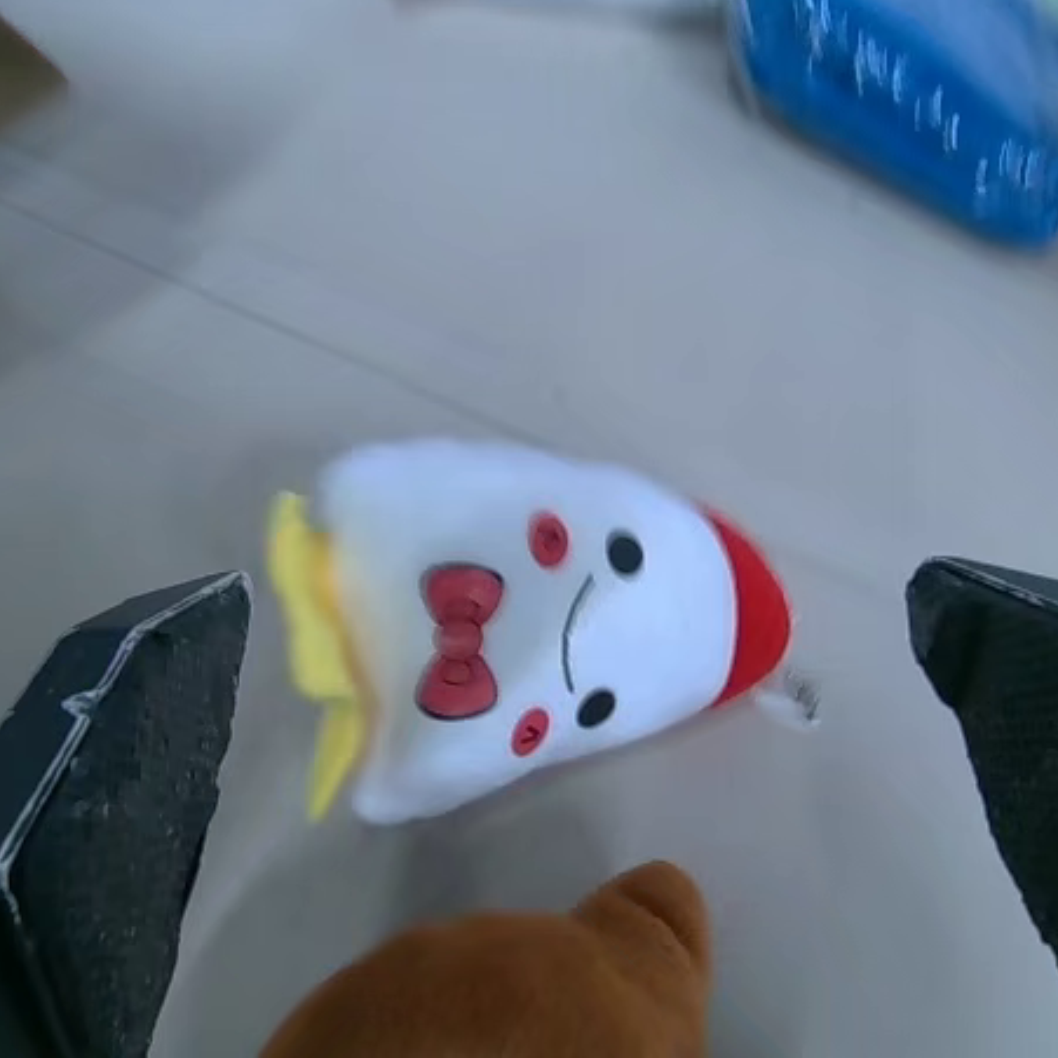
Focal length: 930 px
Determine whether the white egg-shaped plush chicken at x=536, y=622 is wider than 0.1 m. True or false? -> false
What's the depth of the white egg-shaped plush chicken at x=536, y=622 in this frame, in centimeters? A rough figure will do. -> 16
